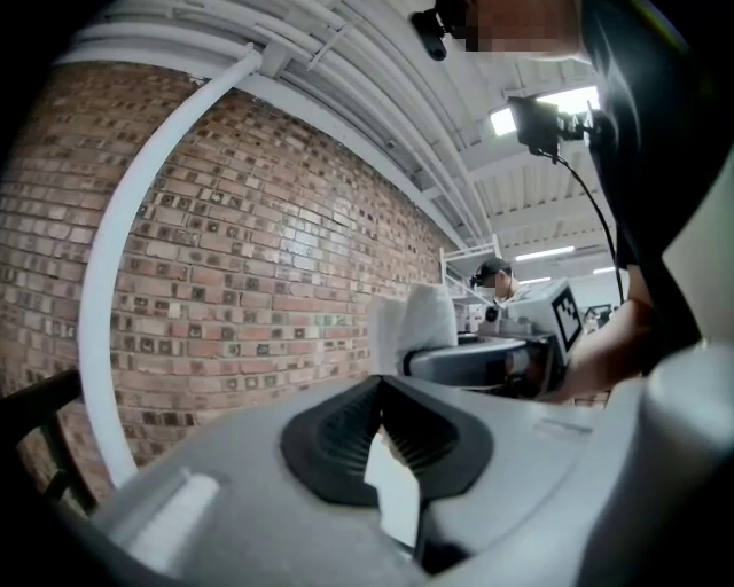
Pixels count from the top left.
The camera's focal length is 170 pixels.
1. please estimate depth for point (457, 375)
It's roughly 105 millimeters from the lens.
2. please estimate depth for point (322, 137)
It's roughly 860 millimeters from the lens.
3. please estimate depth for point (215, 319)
It's roughly 460 millimeters from the lens.
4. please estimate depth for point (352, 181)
It's roughly 1020 millimeters from the lens.
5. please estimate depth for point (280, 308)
It's roughly 636 millimeters from the lens.
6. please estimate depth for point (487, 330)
It's roughly 167 millimeters from the lens.
